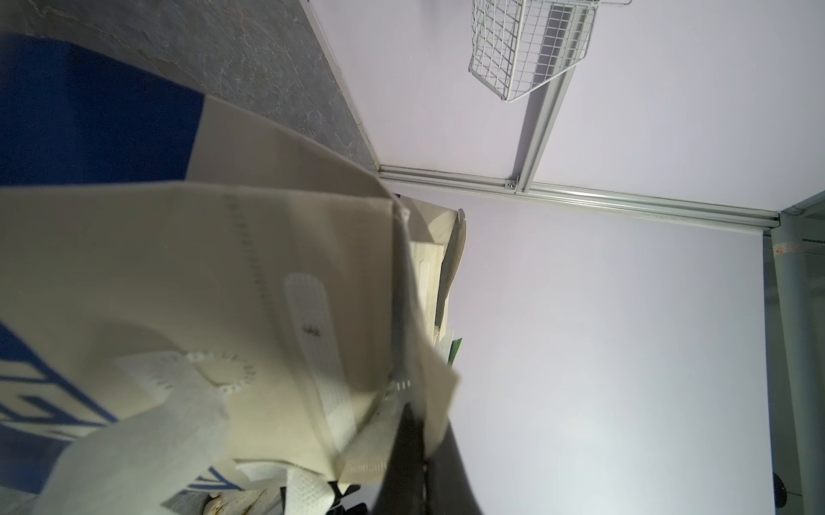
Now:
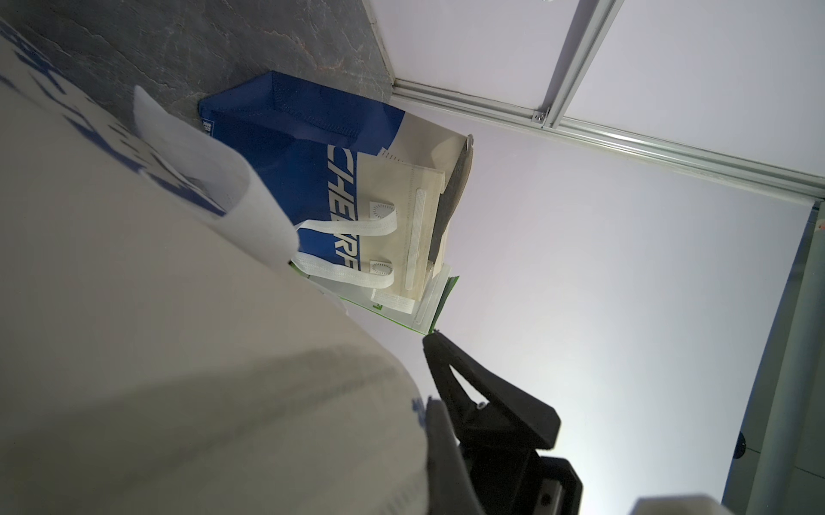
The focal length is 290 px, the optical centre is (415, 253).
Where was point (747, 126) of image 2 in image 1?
[687, 175]
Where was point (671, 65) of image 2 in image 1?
[612, 135]
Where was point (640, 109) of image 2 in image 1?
[596, 170]
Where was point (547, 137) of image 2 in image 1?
[520, 200]
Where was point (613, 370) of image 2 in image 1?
[630, 419]
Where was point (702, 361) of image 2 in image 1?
[713, 395]
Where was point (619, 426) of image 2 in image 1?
[651, 482]
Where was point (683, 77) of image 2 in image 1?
[624, 143]
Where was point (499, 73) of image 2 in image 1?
[470, 153]
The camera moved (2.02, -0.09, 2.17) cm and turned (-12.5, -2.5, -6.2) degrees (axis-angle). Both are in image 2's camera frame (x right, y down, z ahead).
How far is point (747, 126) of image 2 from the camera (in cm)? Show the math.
Match in image 1: (687, 175)
Lens distortion: small
With the camera's turn undone = (687, 175) rotated by (12.5, 2.5, 6.2) degrees = (746, 132)
Disparity in y = 132 − 126 = 6 px, too small to triangulate
Depth ≈ 51.7 cm
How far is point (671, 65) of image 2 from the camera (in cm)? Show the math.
Match in image 1: (612, 135)
Lens distortion: small, but non-square pixels can throw off triangulation
Depth ≈ 46.2 cm
